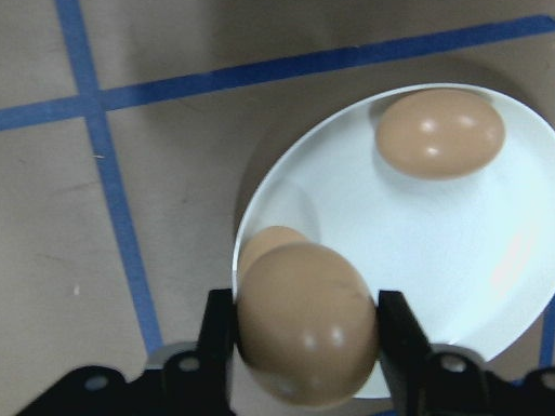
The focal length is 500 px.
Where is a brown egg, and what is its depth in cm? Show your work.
Pixel: (439, 132)
Edge pixels: (377, 133), (504, 133)
Size in pixels = 504 - 377 = 127 px
Actual size ≈ 5.7 cm
Distance from the camera = focal length * actual size / size in pixels = 500 * 5.7 / 127 = 22.4 cm
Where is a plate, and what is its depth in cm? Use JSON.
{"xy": [477, 245], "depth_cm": 28.0}
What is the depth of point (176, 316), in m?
0.27
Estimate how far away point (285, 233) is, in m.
0.25
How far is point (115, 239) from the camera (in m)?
0.25
